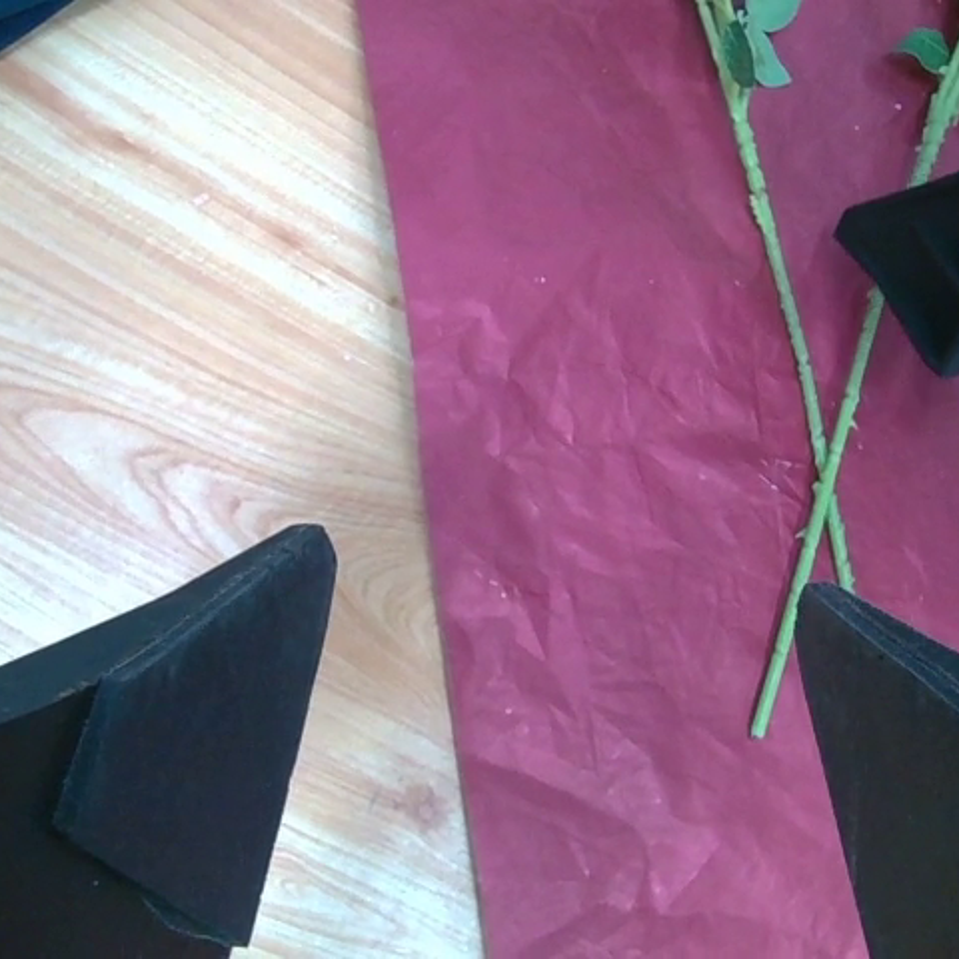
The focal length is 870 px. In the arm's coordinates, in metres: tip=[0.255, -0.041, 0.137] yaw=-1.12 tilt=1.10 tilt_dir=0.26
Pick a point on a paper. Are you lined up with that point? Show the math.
Paper: at (608, 394)
Where the gripper would land if it went straight down: (418, 619)
Gap right in the picture ≈ 0.061 m
Gap up in the picture ≈ 0.077 m
Picture right, in the arm's axes = (cos(yaw), sin(yaw)) = (cos(-1.12), sin(-1.12)) = (0.436, -0.900)
Picture up, in the arm's axes = (-sin(yaw), cos(yaw)) = (0.900, 0.436)
Move = gap right × picture right + gap up × picture up = 0.061 × (0.436, -0.900) + 0.077 × (0.900, 0.436) = (0.096, -0.021) m
Goal = tip + move = (0.255, -0.041) + (0.096, -0.021) = (0.351, -0.062) m
Distance to move = √(0.096² + (-0.021)²) = 0.098 m
Lined up (within 0.02 m)? 0.098 ≥ 0.02, so no
